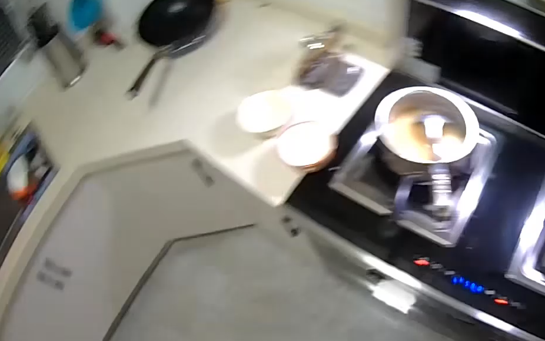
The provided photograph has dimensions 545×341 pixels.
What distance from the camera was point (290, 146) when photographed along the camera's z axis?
845mm

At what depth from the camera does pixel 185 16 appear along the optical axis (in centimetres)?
121.8

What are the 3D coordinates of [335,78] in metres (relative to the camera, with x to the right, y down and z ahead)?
(0.165, -0.246, 0.945)

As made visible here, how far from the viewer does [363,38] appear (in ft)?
2.999

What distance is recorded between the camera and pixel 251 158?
87.7cm

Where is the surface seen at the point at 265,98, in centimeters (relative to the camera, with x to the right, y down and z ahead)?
(-2.4, -18.9, 95.8)

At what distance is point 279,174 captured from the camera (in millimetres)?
833

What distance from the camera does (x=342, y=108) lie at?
89.3 centimetres

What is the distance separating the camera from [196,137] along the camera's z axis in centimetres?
97.4

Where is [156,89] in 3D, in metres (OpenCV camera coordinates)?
(-0.401, -0.250, 1.148)

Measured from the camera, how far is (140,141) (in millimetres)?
1045

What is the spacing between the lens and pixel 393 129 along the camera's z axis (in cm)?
71.9
